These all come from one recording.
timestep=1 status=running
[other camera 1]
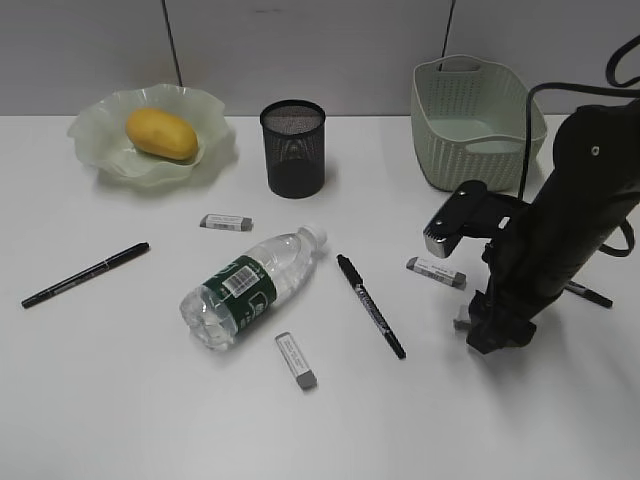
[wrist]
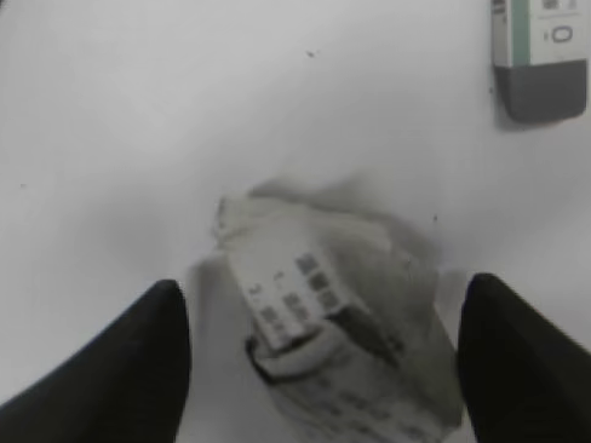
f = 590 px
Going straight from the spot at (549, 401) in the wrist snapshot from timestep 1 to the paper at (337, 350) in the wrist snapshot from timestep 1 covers 1.5 inches.
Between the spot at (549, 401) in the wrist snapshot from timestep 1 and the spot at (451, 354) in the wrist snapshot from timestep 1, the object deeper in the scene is the spot at (451, 354) in the wrist snapshot from timestep 1.
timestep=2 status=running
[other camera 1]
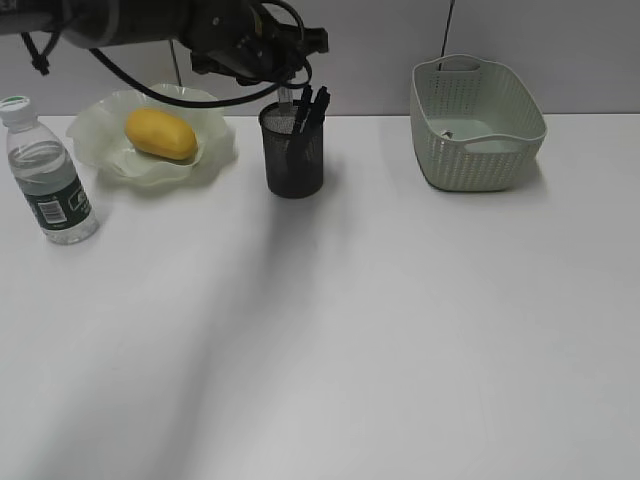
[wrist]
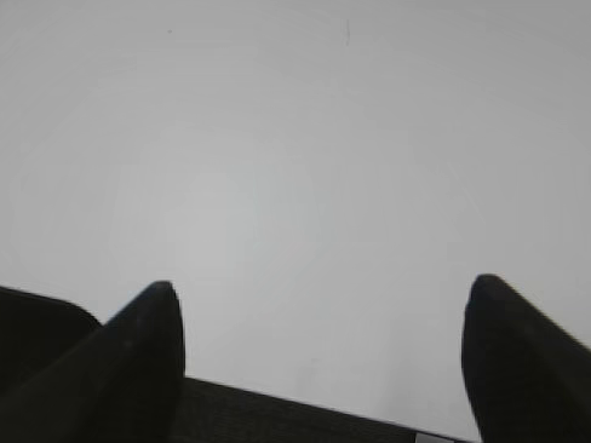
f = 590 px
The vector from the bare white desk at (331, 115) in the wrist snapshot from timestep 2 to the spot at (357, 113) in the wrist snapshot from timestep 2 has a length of 0.7 inches.
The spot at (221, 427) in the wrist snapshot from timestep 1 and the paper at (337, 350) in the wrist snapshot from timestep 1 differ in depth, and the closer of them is the paper at (337, 350) in the wrist snapshot from timestep 1.
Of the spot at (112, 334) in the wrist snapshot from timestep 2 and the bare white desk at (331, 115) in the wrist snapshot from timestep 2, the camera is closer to the spot at (112, 334) in the wrist snapshot from timestep 2.
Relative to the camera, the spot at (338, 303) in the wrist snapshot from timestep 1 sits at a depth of 4.2 inches.
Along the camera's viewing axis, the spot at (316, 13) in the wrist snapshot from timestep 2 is 15.5 inches out.
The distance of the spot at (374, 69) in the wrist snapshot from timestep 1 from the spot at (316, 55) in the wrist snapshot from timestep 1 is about 0.5 inches.
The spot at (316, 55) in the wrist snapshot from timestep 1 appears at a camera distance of 4.7 inches.
